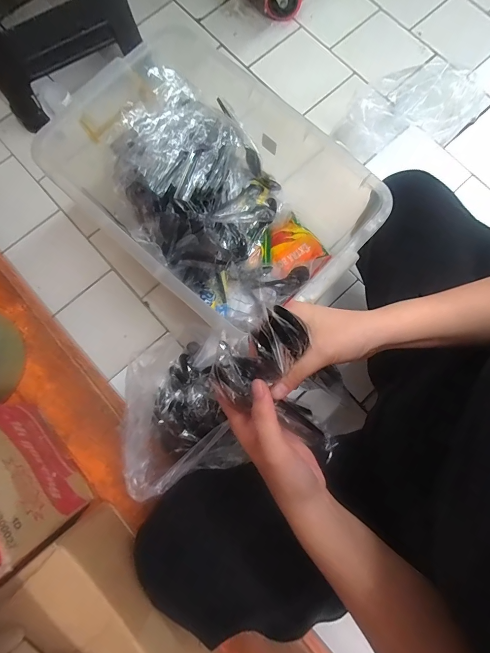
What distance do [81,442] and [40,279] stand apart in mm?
413

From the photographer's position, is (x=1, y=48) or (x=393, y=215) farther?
(x=1, y=48)

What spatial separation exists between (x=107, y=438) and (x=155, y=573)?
22.0 cm

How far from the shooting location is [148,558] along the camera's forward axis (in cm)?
43.4

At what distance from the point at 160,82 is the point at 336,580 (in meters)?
0.726

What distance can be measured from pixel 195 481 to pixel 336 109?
34.14 inches

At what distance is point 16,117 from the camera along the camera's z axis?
0.809 m

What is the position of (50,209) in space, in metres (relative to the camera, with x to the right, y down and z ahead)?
(-0.461, -0.278, 0.780)

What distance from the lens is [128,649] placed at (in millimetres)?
366

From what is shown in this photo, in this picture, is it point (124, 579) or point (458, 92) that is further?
point (458, 92)

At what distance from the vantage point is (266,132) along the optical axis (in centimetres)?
60.1

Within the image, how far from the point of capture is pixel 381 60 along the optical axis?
3.022 ft

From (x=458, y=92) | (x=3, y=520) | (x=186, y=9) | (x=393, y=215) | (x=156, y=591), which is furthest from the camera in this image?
(x=186, y=9)

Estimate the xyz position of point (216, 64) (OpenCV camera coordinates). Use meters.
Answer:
(-0.048, -0.439, 0.552)

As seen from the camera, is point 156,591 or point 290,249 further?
point 290,249

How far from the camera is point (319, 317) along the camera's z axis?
0.316 meters

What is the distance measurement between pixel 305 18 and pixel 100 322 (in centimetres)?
95.7

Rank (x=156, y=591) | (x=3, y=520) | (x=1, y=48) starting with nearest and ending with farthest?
(x=3, y=520)
(x=156, y=591)
(x=1, y=48)

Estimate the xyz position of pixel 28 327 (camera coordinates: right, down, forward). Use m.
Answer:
(-0.387, 0.002, 0.592)

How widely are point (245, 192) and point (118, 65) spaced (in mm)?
297

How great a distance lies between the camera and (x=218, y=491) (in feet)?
1.661

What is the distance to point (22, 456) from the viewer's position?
0.427m

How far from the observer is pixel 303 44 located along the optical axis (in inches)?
32.74
